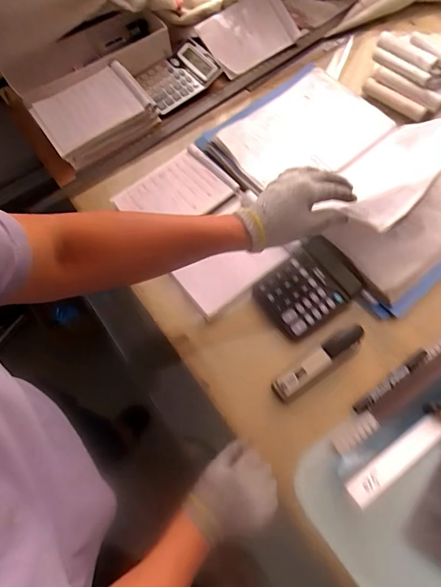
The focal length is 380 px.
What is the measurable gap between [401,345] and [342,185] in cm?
27.3

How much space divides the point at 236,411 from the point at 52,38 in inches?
30.75

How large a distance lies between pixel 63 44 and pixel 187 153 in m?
0.354

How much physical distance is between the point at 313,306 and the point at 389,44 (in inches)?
22.39

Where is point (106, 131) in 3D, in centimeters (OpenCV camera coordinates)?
(-21.2, -30.1, 71.2)

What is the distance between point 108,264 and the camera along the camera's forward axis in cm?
41.6

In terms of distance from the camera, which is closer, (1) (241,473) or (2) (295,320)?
(1) (241,473)

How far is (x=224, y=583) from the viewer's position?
119.0cm

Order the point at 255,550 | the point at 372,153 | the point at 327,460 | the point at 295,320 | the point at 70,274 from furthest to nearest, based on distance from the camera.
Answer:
1. the point at 255,550
2. the point at 372,153
3. the point at 295,320
4. the point at 327,460
5. the point at 70,274

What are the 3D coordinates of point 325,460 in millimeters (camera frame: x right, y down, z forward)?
(145, 232, 533)

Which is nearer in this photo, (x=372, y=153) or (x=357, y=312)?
(x=357, y=312)

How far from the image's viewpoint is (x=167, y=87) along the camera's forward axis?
0.757 m

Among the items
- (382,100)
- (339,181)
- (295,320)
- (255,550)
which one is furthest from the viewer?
(255,550)

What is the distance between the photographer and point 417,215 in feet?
2.096

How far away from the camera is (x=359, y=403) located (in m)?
0.549

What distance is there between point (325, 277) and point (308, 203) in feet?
0.565

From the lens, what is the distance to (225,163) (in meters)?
0.673

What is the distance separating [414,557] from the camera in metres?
0.482

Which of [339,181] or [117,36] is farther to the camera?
[117,36]

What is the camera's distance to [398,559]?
485 millimetres

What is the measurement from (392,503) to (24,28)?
963mm

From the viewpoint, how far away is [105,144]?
72.1 cm

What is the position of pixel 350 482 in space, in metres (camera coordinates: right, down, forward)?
(0.167, 0.245, 0.495)
